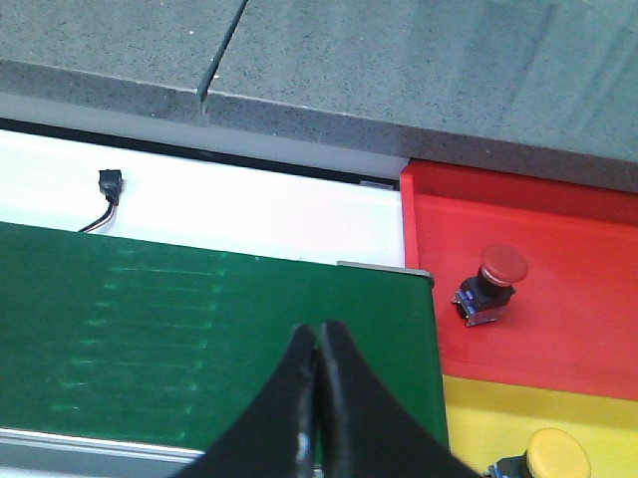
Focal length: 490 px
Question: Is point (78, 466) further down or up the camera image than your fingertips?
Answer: down

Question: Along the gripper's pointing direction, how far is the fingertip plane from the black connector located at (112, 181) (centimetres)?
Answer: 37.8 centimetres

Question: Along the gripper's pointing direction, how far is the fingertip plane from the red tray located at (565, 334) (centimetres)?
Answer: 29.3 centimetres

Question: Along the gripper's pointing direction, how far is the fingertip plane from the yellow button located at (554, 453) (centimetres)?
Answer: 13.7 centimetres

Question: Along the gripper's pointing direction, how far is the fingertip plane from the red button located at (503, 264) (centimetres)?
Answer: 26.6 centimetres

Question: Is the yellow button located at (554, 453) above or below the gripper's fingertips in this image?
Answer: below

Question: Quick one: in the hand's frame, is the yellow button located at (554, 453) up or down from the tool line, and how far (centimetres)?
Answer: down by 16.4 centimetres

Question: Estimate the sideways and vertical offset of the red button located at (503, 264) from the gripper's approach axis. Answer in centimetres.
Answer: right by 14.7 centimetres; down by 9.7 centimetres

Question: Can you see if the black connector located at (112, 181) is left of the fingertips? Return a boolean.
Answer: true

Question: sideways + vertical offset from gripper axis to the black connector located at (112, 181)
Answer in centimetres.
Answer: left by 20.9 centimetres; down by 5.9 centimetres

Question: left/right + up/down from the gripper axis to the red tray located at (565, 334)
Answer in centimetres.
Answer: right by 22.3 centimetres; down by 17.9 centimetres

